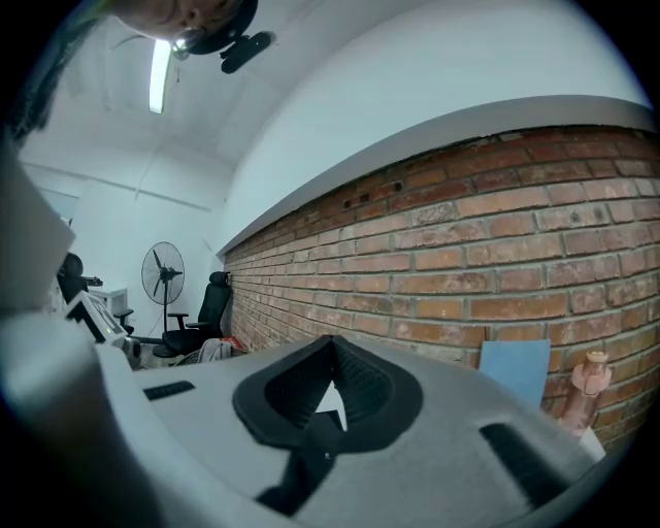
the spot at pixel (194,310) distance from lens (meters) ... 1.763
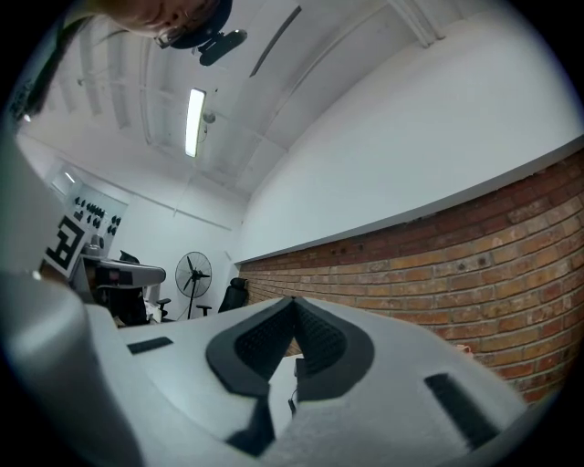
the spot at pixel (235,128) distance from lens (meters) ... 1.731
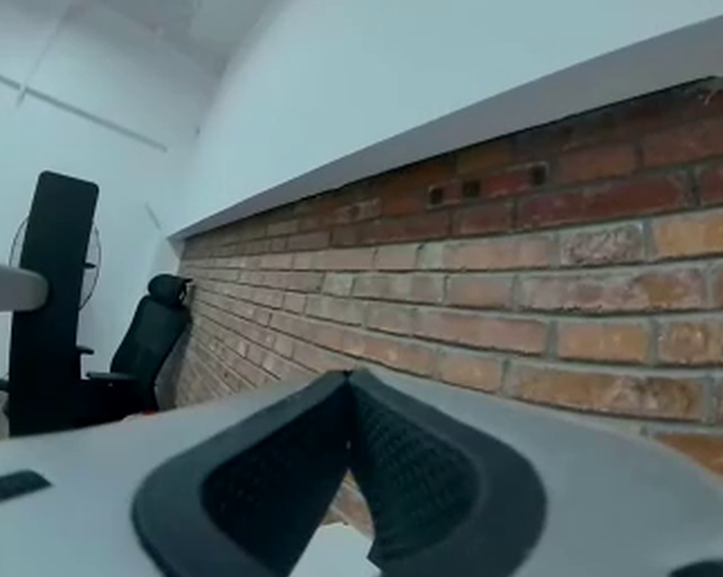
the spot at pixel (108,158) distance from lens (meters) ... 2.076
